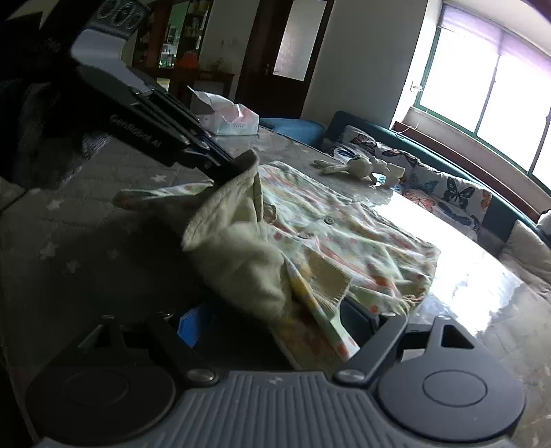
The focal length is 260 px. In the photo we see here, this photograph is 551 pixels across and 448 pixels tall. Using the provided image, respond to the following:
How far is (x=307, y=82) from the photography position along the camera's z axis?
76.33 inches

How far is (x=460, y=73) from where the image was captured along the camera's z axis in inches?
63.19

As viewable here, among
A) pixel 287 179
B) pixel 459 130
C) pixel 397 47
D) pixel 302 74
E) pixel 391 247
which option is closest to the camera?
pixel 391 247

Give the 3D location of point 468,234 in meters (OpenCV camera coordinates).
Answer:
(1.182, -0.025, 1.247)

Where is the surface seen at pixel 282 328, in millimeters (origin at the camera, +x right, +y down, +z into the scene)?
(4, 51, 139)

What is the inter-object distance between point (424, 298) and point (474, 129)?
2.546 m

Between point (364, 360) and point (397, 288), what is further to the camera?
point (397, 288)

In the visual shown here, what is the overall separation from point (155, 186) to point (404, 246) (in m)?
0.361

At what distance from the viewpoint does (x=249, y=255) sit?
13.4cm

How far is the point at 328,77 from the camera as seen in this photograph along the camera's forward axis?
180.1 cm

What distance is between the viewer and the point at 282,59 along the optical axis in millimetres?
2283

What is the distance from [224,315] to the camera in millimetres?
188

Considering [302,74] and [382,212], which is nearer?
[382,212]

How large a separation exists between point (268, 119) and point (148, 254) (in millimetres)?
1455

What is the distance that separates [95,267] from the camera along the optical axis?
0.185 metres

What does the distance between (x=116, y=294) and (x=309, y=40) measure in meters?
2.830

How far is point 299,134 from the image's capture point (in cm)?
156.6

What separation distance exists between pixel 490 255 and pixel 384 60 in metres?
1.771

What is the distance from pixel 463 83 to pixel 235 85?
2388 mm

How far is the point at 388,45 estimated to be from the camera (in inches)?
54.71

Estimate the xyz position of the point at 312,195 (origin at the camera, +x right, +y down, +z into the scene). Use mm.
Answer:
(59, -68, 405)

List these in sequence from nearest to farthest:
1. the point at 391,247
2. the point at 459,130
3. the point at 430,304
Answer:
the point at 430,304 < the point at 391,247 < the point at 459,130

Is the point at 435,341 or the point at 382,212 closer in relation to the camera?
the point at 435,341
